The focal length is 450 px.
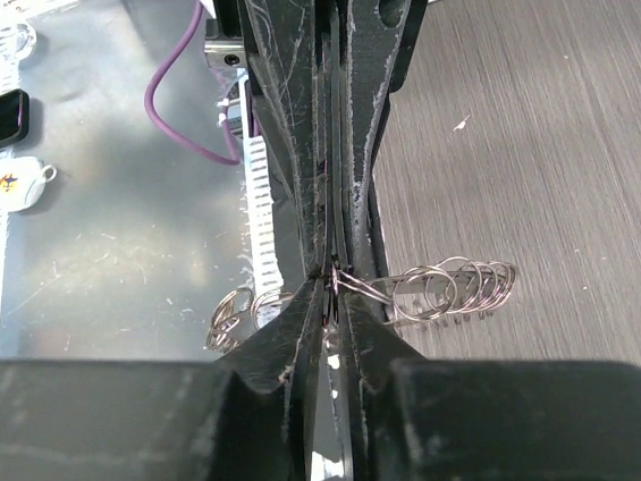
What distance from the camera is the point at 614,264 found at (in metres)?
0.383

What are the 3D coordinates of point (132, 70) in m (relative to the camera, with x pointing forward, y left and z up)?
(0.589, 0.248, 0.224)

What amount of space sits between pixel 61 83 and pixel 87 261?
268 mm

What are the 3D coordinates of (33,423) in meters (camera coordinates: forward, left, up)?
(0.032, 0.021, -0.013)

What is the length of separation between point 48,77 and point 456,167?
1.870ft

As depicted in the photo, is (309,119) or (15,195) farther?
(15,195)

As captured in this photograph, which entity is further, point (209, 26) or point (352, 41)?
point (209, 26)

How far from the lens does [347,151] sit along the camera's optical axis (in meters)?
0.128

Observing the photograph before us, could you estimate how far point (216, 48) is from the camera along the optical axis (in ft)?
0.551

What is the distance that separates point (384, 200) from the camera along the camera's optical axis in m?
0.458

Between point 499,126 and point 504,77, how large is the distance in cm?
5.6

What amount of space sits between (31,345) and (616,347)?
61.2 cm

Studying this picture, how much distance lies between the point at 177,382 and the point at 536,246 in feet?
1.402

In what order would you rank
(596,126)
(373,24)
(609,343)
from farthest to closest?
(596,126), (609,343), (373,24)

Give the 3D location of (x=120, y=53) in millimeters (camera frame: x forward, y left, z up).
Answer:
(603, 269, 252)

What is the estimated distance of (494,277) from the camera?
0.395m

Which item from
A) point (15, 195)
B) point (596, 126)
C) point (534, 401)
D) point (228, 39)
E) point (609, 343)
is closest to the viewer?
point (534, 401)

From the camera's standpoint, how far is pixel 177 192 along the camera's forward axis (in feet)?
1.723

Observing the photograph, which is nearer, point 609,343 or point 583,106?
point 609,343

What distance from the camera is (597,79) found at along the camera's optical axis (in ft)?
1.400

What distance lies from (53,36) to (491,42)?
1.969 feet

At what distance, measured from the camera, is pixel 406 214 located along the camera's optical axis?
447mm

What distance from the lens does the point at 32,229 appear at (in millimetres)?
566
